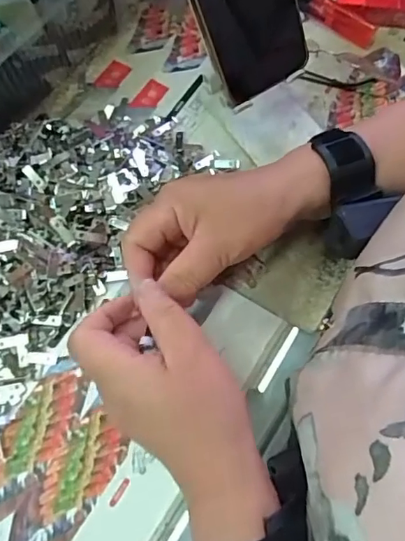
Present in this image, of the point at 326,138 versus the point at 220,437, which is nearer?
the point at 220,437

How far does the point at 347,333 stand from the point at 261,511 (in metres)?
0.10

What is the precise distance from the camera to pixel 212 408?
28.2 centimetres

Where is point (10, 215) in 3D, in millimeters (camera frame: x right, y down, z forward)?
(-132, -40, 381)

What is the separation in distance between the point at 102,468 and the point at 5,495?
6.1 cm

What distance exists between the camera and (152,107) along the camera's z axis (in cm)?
44.4

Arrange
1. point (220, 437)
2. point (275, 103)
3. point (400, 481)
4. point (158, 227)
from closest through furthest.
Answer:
point (400, 481)
point (220, 437)
point (158, 227)
point (275, 103)

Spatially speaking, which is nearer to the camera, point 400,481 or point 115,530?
point 400,481

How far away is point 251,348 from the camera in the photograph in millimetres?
375

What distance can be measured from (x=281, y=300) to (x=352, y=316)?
0.350ft

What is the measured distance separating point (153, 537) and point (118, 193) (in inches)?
9.11

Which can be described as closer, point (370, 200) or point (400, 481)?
point (400, 481)

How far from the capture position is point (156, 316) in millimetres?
303

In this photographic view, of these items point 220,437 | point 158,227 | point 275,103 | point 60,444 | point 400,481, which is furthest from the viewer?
point 275,103

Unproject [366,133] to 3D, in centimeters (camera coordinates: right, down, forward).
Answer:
(11.6, -9.7, 34.8)

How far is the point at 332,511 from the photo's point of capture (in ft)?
0.71

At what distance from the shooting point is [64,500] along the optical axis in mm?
354

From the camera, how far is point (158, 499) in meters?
0.35

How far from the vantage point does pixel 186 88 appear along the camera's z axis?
0.45m

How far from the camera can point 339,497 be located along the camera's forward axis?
0.712 feet

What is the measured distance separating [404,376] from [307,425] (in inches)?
2.25

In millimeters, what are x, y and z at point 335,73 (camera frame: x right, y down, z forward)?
(118, -175, 436)

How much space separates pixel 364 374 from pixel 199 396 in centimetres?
8.9
